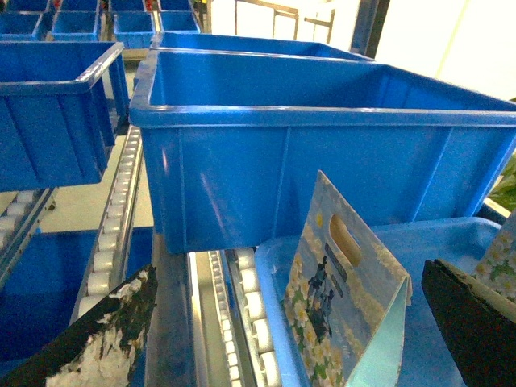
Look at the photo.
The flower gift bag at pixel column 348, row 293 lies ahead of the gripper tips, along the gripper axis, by 9 centimeters.
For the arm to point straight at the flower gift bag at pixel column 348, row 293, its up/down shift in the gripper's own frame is 10 centimeters down.
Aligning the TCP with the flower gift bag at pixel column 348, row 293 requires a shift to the right.
